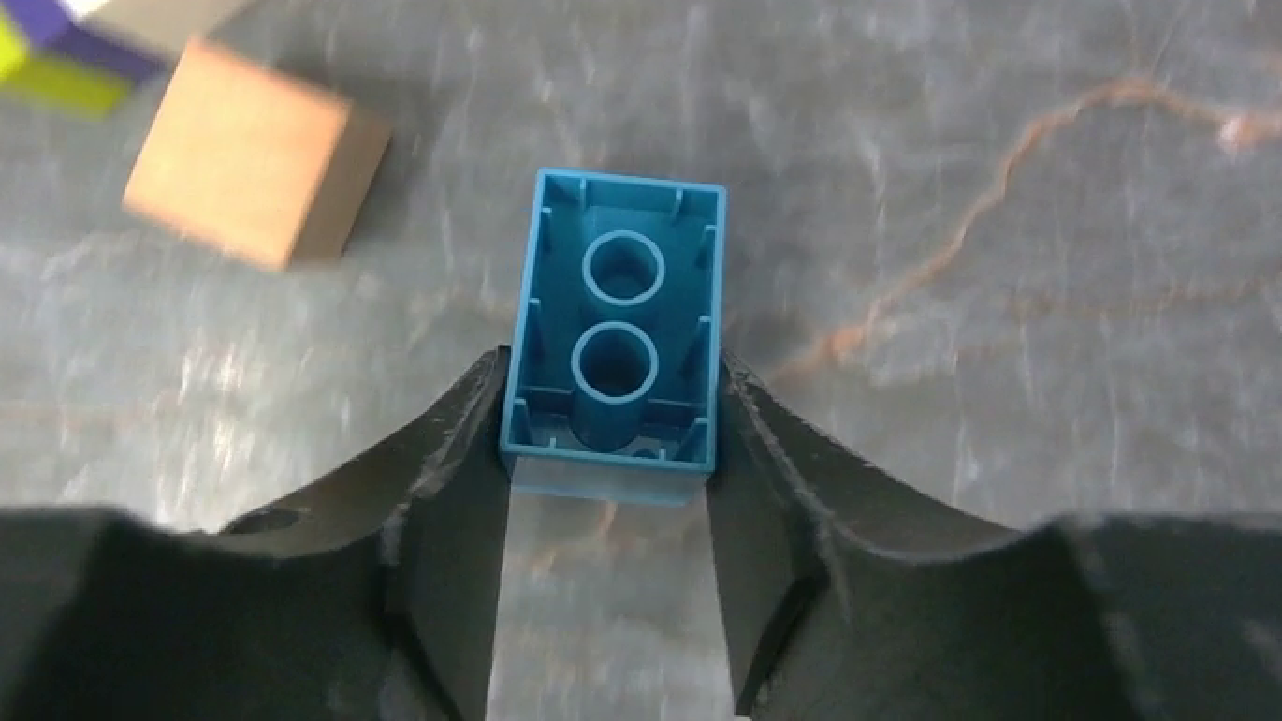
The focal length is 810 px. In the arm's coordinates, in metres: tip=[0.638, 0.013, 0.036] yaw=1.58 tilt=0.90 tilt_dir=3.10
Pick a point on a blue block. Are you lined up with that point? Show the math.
Blue block: pixel (607, 429)
Spot straight below the gripper: (608, 365)
Offset right in the picture ≈ -0.001 m
Offset up in the picture ≈ -0.007 m
Picture right, in the arm's axes = (cos(yaw), sin(yaw)) = (cos(1.58), sin(1.58)) = (-0.009, 1.000)
Picture up, in the arm's axes = (-sin(yaw), cos(yaw)) = (-1.000, -0.009)
Move = offset right * picture right + offset up * picture up = -0.001 * (-0.009, 1.000) + (-0.007) * (-1.000, -0.009) = (0.007, -0.001) m
Target = tip + move = (0.638, 0.013) + (0.007, -0.001) = (0.645, 0.012) m
Length of the move = sqrt(0.007^2 + (-0.001)^2) = 0.007 m
Lined up (within 0.02 m)? 0.007 < 0.02, so yes
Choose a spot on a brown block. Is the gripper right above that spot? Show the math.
Brown block: pixel (255, 169)
Spot straight below the gripper: (608, 365)
Offset right in the picture ≈ -0.060 m
Offset up in the picture ≈ 0.035 m
Picture right, in the arm's axes = (cos(yaw), sin(yaw)) = (cos(1.58), sin(1.58)) = (-0.009, 1.000)
Picture up, in the arm's axes = (-sin(yaw), cos(yaw)) = (-1.000, -0.009)
Move = offset right * picture right + offset up * picture up = -0.060 * (-0.009, 1.000) + 0.035 * (-1.000, -0.009) = (-0.034, -0.060) m
Target = tip + move = (0.638, 0.013) + (-0.034, -0.060) = (0.604, -0.047) m
Length of the move = sqrt((-0.034)^2 + (-0.060)^2) = 0.069 m
Lined up (within 0.02 m)? 0.069 >= 0.02, so no
